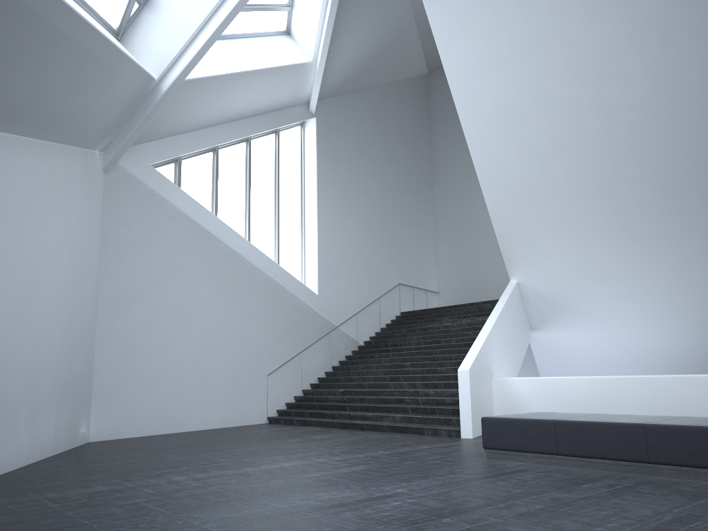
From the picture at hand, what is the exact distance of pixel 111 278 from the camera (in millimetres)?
12981

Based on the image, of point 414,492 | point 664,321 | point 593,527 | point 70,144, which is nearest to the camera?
point 593,527

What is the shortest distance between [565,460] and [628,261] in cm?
747

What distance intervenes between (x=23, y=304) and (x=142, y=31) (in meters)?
5.89

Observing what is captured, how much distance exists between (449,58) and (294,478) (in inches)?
356

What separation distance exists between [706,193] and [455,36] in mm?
5544

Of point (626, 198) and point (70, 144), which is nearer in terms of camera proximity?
point (70, 144)

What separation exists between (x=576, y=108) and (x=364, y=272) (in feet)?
36.3

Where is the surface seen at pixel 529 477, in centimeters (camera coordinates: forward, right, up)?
(694, 199, -240)

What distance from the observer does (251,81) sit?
15.3 meters

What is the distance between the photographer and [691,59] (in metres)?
9.55

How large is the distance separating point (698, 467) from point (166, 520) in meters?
5.41

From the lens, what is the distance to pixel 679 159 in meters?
11.0

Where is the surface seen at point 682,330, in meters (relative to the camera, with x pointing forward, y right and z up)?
(14.37, 7.69, -1.53)

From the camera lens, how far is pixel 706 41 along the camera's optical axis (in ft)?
30.2

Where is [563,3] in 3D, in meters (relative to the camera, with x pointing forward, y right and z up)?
(10.16, 3.48, 4.35)

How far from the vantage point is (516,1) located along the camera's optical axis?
10673 millimetres

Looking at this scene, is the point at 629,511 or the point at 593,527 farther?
the point at 629,511

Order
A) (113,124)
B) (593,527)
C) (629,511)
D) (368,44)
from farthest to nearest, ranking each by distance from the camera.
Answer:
(368,44) → (113,124) → (629,511) → (593,527)

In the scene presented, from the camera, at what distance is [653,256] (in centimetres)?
1319

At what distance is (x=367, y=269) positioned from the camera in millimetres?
21635

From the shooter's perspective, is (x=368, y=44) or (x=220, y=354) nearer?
(x=220, y=354)

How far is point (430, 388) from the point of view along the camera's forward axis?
14619mm
